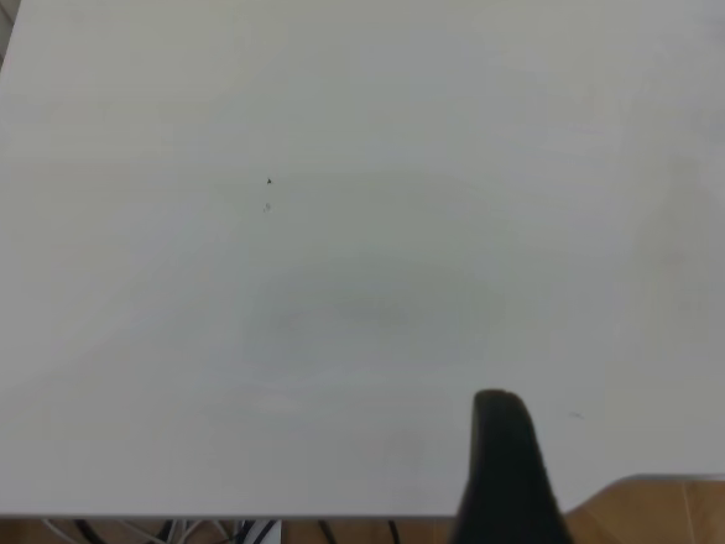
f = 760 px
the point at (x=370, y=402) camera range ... 476 mm
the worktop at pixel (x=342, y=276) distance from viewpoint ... 514 mm
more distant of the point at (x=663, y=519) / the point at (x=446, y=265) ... The point at (x=663, y=519)
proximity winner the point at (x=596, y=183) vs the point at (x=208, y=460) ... The point at (x=208, y=460)
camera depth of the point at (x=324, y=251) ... 522 mm
